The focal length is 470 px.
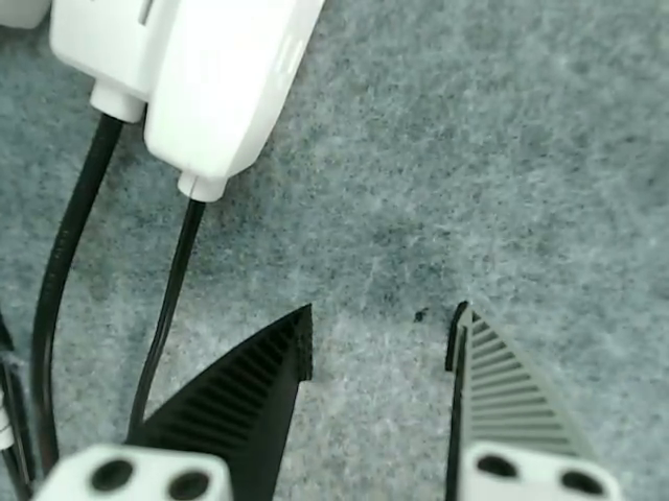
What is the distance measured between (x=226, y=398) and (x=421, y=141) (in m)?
0.072

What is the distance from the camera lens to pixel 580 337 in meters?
0.123

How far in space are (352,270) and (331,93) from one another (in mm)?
44

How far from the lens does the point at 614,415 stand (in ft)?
0.419

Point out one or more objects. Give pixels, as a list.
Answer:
- black cable (62,261)

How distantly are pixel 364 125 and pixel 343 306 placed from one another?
47 mm

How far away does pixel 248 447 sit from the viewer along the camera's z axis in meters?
0.084

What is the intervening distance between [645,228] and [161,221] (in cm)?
12.0

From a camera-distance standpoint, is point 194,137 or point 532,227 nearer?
point 194,137

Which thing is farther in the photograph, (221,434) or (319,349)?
(319,349)

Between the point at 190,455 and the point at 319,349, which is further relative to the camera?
the point at 319,349

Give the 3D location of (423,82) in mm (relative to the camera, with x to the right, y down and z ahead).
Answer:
(23, -38, 110)

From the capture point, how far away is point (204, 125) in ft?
0.302

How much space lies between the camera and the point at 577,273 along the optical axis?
0.119 metres

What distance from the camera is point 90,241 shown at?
0.417 ft

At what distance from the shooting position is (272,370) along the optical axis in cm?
10.2

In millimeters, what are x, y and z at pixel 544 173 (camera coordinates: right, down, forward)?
(52, -17, 113)

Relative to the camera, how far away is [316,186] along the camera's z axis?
118mm
